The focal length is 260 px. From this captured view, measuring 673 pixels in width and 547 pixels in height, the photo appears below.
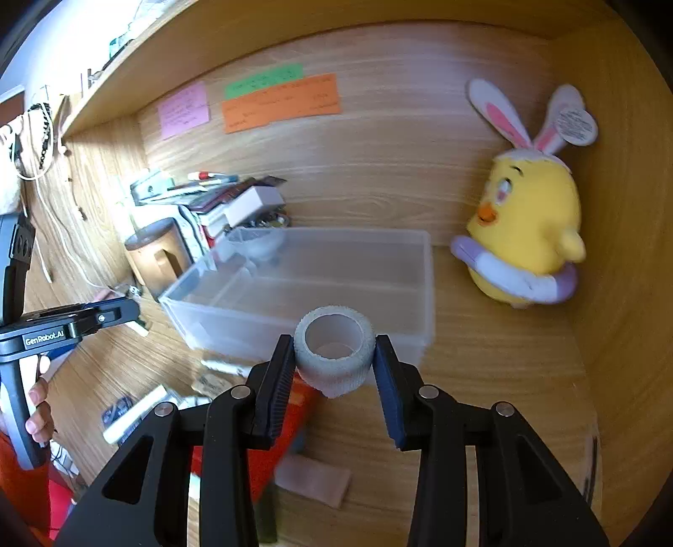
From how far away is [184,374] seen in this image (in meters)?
0.24

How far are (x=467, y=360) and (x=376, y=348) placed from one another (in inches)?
6.38

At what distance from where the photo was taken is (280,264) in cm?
36.6

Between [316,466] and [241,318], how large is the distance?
132mm

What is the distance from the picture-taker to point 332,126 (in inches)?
13.09

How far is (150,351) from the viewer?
273 mm

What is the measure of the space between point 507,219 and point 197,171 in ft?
1.72

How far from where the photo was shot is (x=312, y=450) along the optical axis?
0.564 feet

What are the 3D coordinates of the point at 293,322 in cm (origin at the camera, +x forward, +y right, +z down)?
(19.0, -2.8, 3.1)

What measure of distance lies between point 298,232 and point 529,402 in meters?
0.32

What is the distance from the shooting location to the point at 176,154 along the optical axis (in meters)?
0.43

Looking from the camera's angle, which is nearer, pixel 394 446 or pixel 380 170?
pixel 394 446

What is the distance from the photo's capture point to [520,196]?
0.627 ft

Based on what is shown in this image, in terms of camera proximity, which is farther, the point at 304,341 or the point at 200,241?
the point at 200,241

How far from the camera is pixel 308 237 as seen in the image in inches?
12.71

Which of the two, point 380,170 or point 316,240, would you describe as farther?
point 380,170

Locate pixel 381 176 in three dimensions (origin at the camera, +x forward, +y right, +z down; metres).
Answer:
(0.357, 0.072, -0.152)

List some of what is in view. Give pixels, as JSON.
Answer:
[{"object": "white bandage roll", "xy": [334, 354]}]
